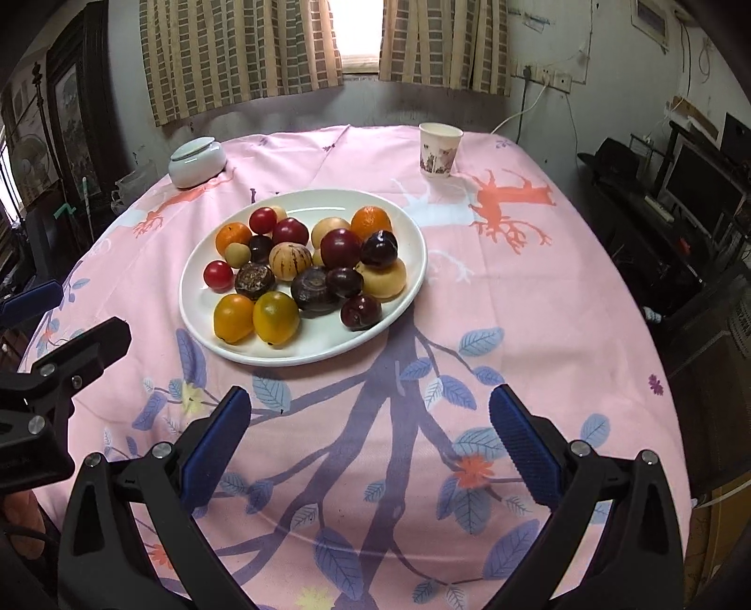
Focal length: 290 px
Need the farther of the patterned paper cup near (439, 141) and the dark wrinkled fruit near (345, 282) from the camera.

patterned paper cup

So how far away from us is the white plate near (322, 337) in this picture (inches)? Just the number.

9.3

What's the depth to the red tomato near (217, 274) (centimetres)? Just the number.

26.2

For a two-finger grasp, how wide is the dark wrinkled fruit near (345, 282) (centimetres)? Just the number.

3.1

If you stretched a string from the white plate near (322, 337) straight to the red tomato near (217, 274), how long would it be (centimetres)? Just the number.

13.1

